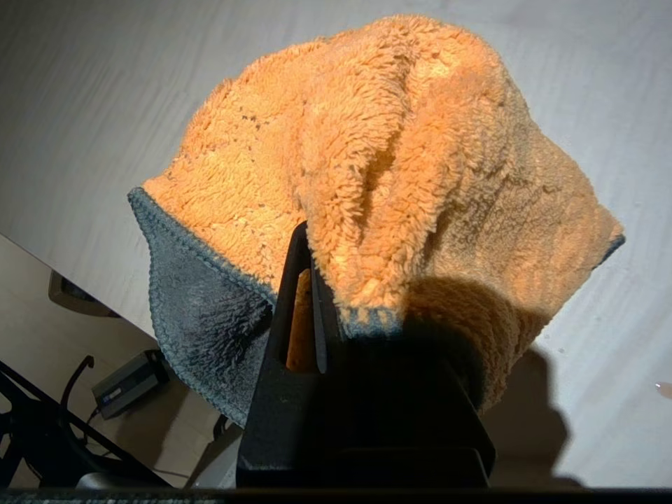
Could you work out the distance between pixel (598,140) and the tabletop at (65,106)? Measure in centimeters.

about 46.7 cm

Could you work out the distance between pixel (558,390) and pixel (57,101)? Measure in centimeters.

about 50.7 cm

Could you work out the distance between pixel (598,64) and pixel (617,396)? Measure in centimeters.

about 21.4 cm

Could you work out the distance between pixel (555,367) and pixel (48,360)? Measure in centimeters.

about 157.7 cm

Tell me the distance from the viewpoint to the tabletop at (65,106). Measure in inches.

about 17.1 in

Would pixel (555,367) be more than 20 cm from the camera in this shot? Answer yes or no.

yes

